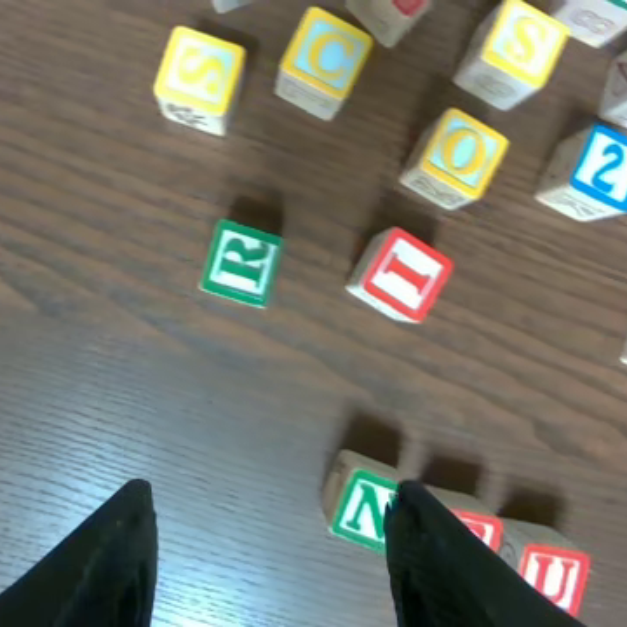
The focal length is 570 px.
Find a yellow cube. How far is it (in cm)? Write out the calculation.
Position in the image: (199, 79)
Edge pixels: (184, 124), (214, 36)
Size in the image = sqrt((214 - 184)^2 + (124 - 36)^2) = 93 px
Physical size ≈ 3.7 cm
Distance from the camera = focal length * physical size / size in the image = 570 * 3.7 / 93 = 22.7 cm
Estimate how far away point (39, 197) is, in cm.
25.3
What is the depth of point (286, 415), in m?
0.264
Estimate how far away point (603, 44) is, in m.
0.268
